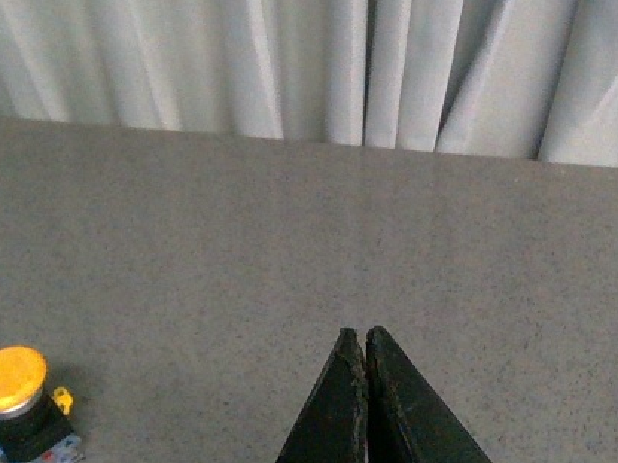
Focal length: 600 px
For this image, is the camera closer to the spot at pixel (557, 55) or not, when compared with the spot at pixel (267, 365)? Answer: no
ok so the spot at pixel (176, 436) and the spot at pixel (560, 299), which one is further away from the camera in this shot Answer: the spot at pixel (560, 299)
Please report the distance between the lens and the spot at pixel (334, 384). Round it. Answer: 8 cm
How far away from the viewer does the spot at pixel (0, 262) sit? Round it. Answer: 49 cm
